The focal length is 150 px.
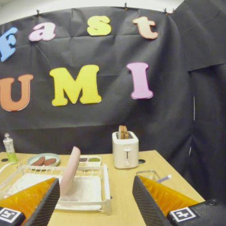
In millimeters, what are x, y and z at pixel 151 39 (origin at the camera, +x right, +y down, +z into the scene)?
(316, -667, 984)

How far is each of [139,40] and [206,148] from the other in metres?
1.020

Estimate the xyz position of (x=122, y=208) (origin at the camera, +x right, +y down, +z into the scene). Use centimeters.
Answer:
(4.1, 34.6, 36.7)

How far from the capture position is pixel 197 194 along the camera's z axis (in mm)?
370

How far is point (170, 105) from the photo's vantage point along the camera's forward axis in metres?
1.032

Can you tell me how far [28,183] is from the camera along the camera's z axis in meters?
0.453

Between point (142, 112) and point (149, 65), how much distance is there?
0.397m

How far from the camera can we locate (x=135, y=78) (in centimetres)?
98.7

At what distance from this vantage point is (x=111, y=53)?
960mm

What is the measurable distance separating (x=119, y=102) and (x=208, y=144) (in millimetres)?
719

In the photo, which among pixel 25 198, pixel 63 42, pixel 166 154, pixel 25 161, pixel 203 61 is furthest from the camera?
pixel 166 154

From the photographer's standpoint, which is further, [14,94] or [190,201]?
[14,94]

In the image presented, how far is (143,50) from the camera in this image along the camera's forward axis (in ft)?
3.240

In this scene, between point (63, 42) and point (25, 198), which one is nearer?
point (25, 198)

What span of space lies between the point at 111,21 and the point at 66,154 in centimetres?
121.1

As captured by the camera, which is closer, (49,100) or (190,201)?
(190,201)

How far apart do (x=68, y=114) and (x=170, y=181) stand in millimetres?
768

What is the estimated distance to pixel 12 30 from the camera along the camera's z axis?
813mm

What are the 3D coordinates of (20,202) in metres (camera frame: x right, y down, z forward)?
(-0.065, 0.073, 0.069)

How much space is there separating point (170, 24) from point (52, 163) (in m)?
1.519

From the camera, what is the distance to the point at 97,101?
968mm

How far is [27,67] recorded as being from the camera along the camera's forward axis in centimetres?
88.2

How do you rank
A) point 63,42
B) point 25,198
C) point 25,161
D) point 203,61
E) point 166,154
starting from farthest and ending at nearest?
point 166,154 > point 63,42 > point 203,61 > point 25,161 > point 25,198
